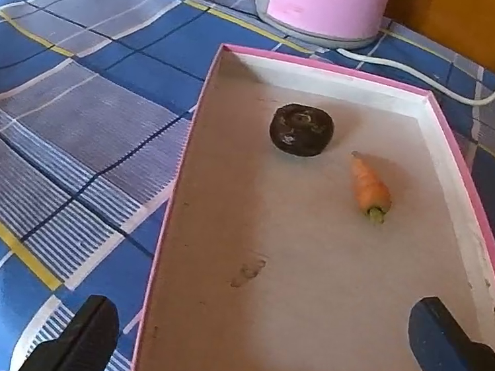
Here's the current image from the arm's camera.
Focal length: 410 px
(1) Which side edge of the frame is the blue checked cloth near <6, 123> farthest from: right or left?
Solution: right
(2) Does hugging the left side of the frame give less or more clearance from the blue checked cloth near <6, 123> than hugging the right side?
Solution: less
